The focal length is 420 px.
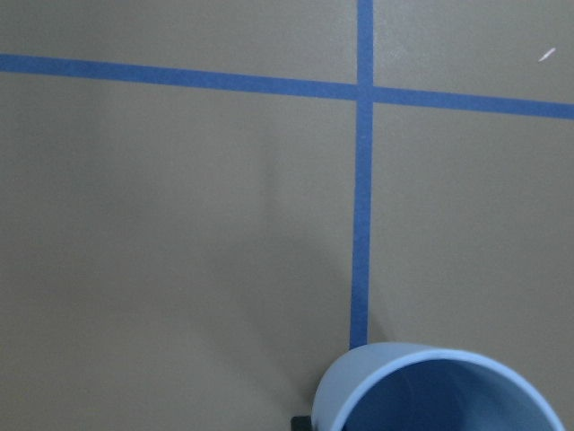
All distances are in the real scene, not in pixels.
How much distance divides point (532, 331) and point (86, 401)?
24.7cm

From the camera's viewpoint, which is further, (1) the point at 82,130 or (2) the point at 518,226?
(2) the point at 518,226

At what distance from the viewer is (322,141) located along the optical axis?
0.24m

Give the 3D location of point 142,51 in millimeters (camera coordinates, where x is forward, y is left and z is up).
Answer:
(232, 81, 93)

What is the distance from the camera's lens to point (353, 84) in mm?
245

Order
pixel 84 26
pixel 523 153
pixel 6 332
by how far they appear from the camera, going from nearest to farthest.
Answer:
pixel 6 332 < pixel 84 26 < pixel 523 153

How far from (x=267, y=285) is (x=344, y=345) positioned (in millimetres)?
54

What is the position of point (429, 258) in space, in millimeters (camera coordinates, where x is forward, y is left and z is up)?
(239, -81, -23)

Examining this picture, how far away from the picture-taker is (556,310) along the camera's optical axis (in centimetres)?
24.5

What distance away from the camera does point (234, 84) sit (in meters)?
0.24

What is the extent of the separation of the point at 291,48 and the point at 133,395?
208 millimetres

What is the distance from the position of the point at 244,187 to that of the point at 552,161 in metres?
0.19

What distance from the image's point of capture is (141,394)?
0.21 metres

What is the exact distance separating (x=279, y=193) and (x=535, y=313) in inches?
6.51

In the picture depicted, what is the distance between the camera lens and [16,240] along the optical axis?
214mm

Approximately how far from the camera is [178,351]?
0.22 metres

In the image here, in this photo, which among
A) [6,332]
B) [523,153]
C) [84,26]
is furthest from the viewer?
[523,153]

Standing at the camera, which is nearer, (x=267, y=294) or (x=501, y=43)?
(x=267, y=294)

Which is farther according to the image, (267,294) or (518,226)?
(518,226)

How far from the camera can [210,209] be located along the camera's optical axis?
0.23m

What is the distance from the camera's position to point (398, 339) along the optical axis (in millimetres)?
232

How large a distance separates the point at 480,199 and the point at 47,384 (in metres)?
0.26

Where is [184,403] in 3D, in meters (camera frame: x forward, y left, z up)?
(0.215, 0.053, -0.096)
